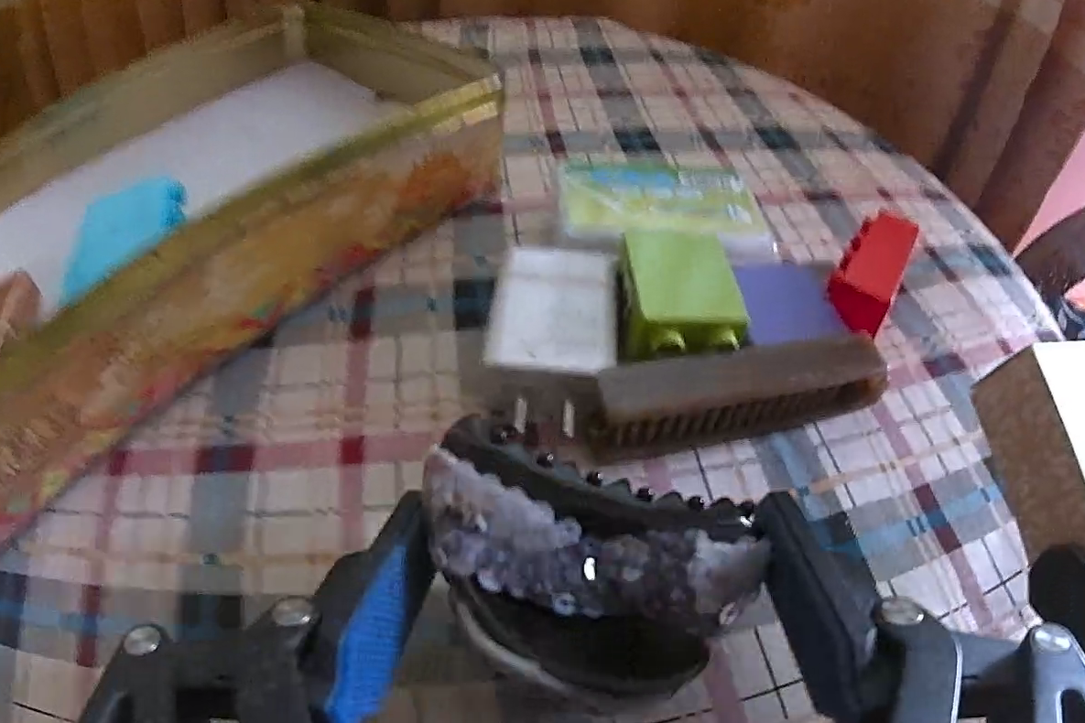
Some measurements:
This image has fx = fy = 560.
Input: What's the range from the camera to the green block?
Output: approximately 15.3cm
Input: Find the true width of the green block.
Output: approximately 3.4cm
